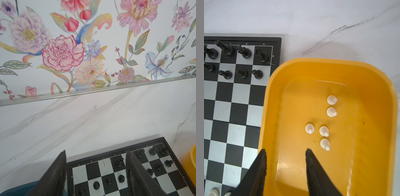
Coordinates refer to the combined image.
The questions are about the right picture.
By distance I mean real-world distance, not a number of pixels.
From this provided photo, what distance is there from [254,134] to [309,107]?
112 mm

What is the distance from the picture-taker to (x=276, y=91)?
0.585ft

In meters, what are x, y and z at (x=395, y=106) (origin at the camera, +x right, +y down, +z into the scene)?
(0.106, 0.008, 0.147)

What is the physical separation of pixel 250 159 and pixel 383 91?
8.98 inches

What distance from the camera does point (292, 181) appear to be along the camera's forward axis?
0.207m

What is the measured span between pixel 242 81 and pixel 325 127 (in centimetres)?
17.3

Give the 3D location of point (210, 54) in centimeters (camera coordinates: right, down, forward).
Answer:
(-17.6, -7.9, 18.3)

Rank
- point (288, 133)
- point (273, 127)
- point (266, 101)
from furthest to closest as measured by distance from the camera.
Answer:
point (288, 133) > point (273, 127) > point (266, 101)

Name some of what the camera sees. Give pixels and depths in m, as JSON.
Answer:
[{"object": "yellow bin", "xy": [319, 60], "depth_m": 0.149}, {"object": "white pawns", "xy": [324, 130], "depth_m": 0.197}, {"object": "board", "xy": [206, 105], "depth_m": 0.193}]

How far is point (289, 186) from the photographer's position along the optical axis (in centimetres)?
20.6

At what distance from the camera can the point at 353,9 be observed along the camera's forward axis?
21.6 cm

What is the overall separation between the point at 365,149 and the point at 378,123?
4.6 cm

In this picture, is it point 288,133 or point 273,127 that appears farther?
point 288,133

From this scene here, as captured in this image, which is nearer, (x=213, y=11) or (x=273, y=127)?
(x=273, y=127)

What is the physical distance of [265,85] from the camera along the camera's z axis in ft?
0.637

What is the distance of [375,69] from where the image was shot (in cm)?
14.8

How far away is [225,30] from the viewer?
0.217 m

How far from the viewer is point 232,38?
0.638ft
